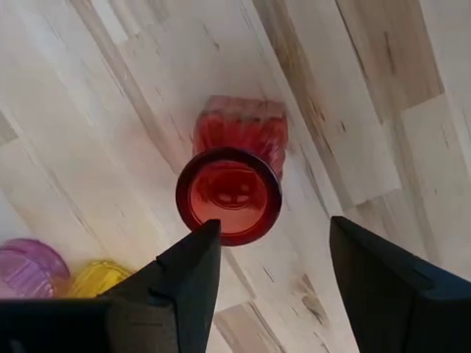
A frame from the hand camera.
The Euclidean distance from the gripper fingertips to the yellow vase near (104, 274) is 0.183 metres.
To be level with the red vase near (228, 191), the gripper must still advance 0.013 metres.
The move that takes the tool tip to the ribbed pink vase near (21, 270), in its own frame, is 0.169 metres to the left, 0.083 metres down and 0.088 metres forward.
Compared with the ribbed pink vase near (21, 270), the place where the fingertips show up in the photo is higher.
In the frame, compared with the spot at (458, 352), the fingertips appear higher.
